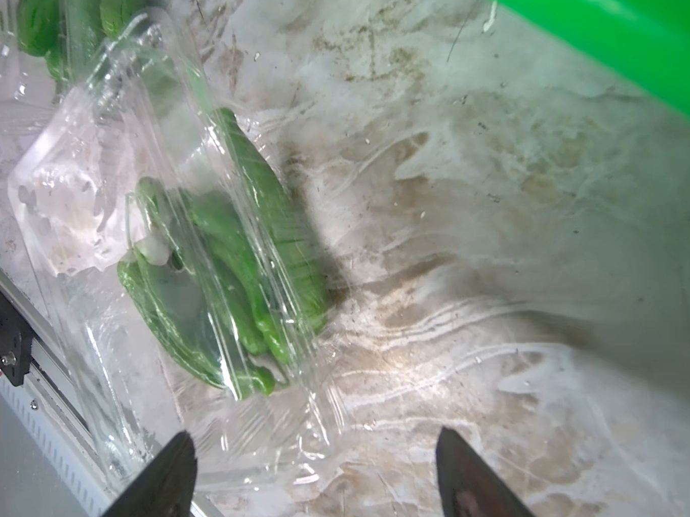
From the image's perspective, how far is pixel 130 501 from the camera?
0.215ft

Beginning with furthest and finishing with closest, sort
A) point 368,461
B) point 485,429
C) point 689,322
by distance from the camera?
point 368,461
point 485,429
point 689,322

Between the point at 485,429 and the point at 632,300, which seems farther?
the point at 485,429

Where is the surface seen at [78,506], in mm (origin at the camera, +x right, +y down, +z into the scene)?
(-259, 225, 310)

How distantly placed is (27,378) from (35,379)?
1.1 cm

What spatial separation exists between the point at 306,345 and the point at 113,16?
209mm

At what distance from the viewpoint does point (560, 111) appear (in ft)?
0.418

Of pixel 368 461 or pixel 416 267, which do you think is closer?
pixel 416 267

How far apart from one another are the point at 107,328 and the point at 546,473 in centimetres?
29.5

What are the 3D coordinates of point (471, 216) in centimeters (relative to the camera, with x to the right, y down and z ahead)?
(5.0, -1.6, 14.3)

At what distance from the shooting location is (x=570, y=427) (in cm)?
13.9

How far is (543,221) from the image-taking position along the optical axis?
0.438 ft

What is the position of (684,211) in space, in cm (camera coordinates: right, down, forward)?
(10.8, -1.4, 11.9)

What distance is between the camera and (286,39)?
0.165 m

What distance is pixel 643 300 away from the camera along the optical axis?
0.412 ft

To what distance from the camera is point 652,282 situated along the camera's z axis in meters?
0.124

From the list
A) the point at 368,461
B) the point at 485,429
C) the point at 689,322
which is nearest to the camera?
the point at 689,322

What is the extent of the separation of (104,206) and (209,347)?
16.3 centimetres

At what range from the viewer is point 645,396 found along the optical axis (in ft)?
0.423

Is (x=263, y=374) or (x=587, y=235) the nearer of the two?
(x=587, y=235)

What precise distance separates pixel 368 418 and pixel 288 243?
0.300ft

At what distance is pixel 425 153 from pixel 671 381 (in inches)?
4.43

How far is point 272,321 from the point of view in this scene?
15.2cm
